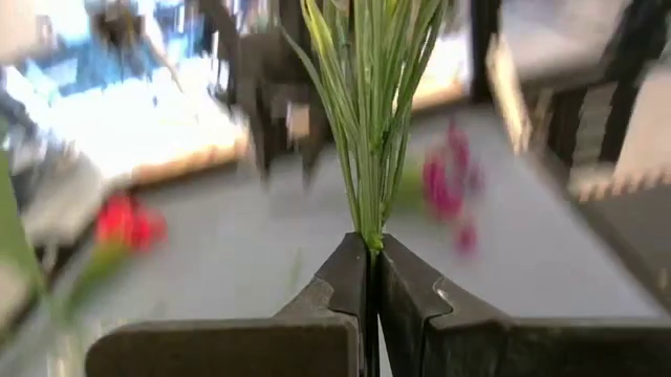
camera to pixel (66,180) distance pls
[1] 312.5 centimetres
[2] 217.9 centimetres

1

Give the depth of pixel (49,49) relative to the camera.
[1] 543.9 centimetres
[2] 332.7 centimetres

2

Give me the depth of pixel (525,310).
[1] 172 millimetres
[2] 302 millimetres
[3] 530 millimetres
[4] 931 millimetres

2

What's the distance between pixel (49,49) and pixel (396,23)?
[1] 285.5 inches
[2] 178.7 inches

2

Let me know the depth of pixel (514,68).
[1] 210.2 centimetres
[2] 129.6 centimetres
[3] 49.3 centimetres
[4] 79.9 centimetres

3

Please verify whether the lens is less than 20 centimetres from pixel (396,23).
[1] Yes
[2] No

1

